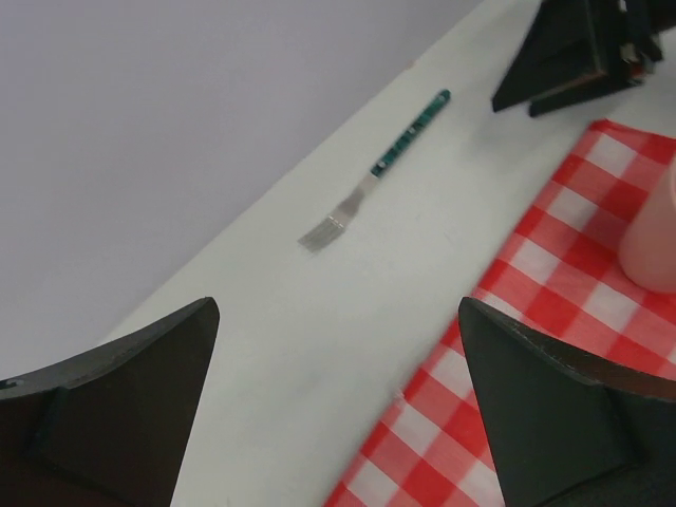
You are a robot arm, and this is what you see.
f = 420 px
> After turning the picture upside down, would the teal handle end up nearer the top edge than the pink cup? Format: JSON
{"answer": "no"}
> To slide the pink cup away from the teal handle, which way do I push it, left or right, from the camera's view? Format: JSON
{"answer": "right"}
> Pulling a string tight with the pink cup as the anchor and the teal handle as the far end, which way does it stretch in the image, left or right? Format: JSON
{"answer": "left"}
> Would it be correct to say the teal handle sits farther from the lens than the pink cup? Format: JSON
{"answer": "yes"}
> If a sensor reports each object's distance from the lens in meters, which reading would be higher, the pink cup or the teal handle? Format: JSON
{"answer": "the teal handle"}
